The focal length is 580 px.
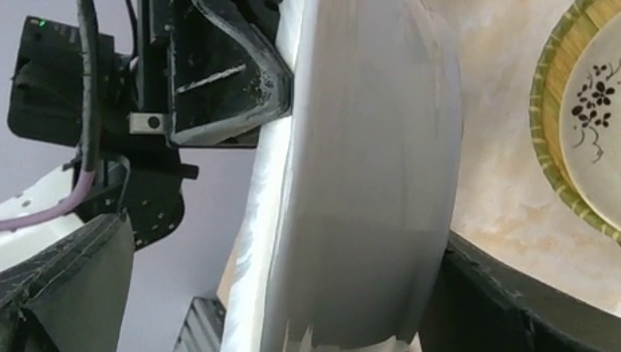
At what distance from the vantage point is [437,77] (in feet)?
0.363

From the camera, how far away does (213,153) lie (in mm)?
870

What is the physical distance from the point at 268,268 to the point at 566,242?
37.3 cm

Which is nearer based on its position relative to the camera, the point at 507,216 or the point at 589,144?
the point at 589,144

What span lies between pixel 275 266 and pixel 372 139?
0.028 m

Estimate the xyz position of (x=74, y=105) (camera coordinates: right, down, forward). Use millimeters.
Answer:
(-139, -42, 333)

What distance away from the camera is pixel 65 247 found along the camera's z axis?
0.112 meters

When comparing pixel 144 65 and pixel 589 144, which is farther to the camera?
pixel 589 144

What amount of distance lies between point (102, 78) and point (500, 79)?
32.9 cm

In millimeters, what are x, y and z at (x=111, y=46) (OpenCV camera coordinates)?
(-116, -76, 329)

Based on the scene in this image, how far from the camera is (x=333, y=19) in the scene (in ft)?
0.298

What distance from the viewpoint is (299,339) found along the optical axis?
9.5 cm

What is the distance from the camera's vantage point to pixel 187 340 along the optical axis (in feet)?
2.984

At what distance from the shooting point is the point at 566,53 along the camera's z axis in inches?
15.16

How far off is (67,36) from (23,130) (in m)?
0.065

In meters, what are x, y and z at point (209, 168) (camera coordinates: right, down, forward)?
(-0.153, -0.012, 0.873)

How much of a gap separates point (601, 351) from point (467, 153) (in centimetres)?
45.4

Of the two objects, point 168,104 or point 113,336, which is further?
point 168,104

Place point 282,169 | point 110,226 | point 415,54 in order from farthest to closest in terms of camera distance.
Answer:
point 110,226 → point 415,54 → point 282,169

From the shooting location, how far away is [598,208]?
1.149ft

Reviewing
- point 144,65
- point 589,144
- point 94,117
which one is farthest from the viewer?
point 589,144

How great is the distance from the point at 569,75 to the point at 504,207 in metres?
0.119

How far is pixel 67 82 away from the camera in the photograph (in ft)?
1.061
